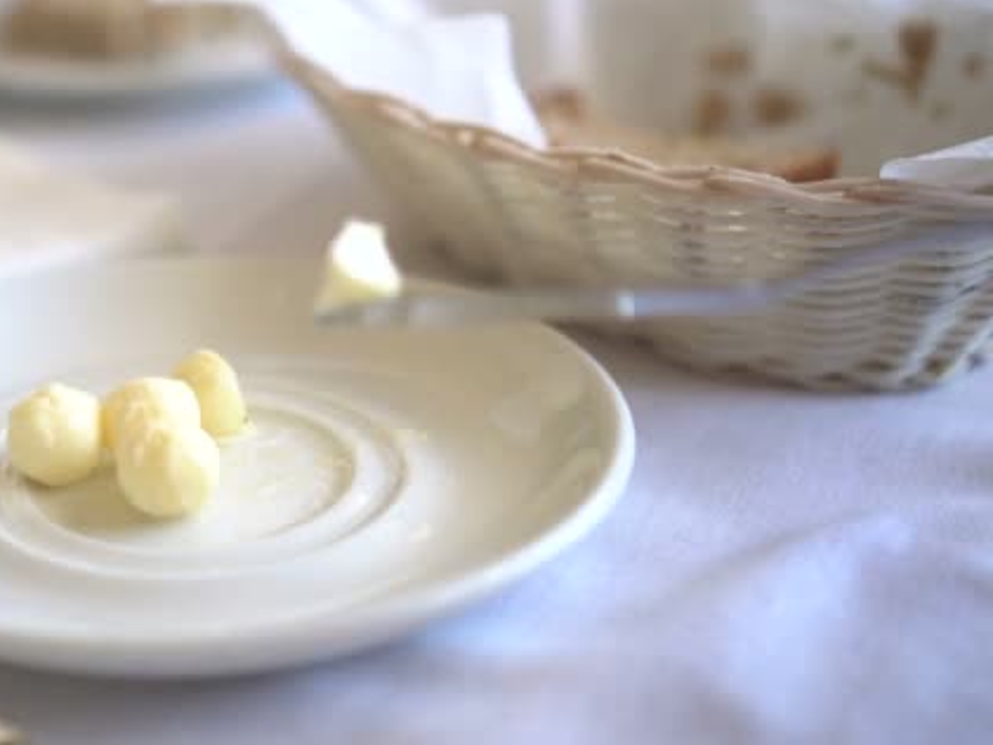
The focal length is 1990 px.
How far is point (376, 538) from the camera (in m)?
0.333
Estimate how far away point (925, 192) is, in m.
0.335
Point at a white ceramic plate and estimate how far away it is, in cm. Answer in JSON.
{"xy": [281, 522], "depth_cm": 33.9}
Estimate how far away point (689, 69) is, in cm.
49.7
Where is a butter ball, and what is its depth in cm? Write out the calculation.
Pixel: (55, 434)
Edges: (29, 477), (83, 392)
Apparent size = √((83 - 29)² + (477 - 392)²) = 101 px
Actual size ≈ 1.8 cm
Distance from the camera = focal length · actual size / apparent size = 1990 · 1.8 / 101 = 35.5 cm
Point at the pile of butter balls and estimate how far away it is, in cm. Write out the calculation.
Pixel: (135, 434)
Edges: (8, 446), (246, 423)
Apparent size = √((246 - 8)² + (446 - 423)²) = 239 px
Actual size ≈ 4.2 cm
Distance from the camera = focal length · actual size / apparent size = 1990 · 4.2 / 239 = 35.0 cm
